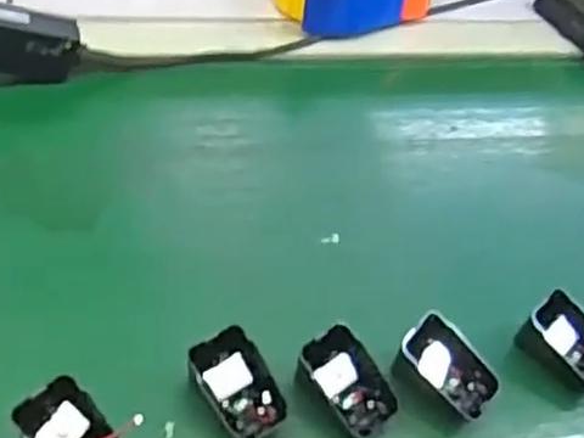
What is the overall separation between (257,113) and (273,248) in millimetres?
133

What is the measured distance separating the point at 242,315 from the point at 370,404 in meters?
0.144

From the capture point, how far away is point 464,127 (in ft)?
2.481

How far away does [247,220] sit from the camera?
2.250ft

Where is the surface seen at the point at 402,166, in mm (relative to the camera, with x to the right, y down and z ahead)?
(99, -50, 743)

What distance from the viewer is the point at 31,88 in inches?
28.12

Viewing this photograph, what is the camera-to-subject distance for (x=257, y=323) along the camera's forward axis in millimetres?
655

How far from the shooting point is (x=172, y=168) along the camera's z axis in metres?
0.684

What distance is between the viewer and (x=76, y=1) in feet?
2.545

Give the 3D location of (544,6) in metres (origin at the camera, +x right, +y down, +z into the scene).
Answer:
(0.275, -0.234, 0.891)

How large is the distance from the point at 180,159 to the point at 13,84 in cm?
16.7

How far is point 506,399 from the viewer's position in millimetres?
581

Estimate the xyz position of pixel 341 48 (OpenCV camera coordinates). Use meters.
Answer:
(0.048, -0.169, 0.791)

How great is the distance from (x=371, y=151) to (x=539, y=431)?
27.9 cm

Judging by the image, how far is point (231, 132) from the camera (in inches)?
28.56

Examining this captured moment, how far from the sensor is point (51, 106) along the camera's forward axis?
706mm

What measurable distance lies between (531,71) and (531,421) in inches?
18.45
